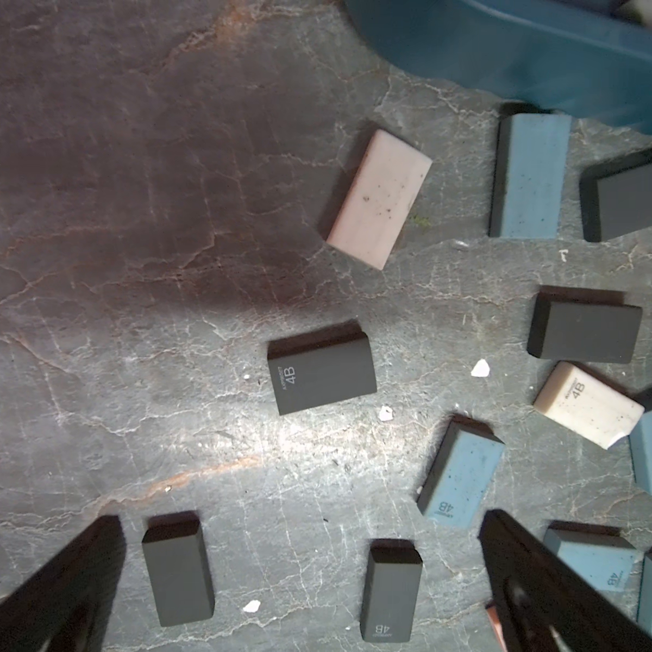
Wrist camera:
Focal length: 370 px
More than 4.2 centimeters wide: is that true of the blue eraser @ (x=535, y=134)? Return JSON. Answer: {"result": false}
1 centimeter of clearance, enough for the white eraser @ (x=578, y=401)? Return JSON. Answer: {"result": false}
Which of the white eraser @ (x=578, y=401) and the blue eraser @ (x=535, y=134) is at the front, depth-wise? Return JSON. Answer: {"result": "blue eraser"}
What's the end-to-end length of the white eraser @ (x=578, y=401) in centimetres? Return JSON. Answer: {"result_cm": 4.8}
Can you estimate how far the blue eraser @ (x=535, y=134) is from the dark grey eraser @ (x=394, y=564) in centimetres? Return JSON. Answer: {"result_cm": 18.8}
